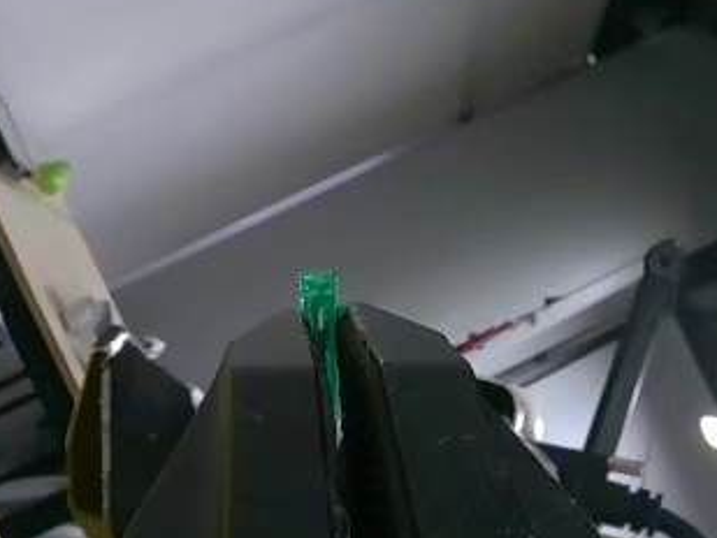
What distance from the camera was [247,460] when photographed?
0.221ft

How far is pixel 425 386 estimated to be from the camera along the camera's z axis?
0.077m

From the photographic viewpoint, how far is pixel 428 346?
0.276 feet

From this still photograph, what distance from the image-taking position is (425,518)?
65mm

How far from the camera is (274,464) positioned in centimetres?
6.7

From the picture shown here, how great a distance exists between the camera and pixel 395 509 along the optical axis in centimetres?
6.8

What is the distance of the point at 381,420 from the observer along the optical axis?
0.075m
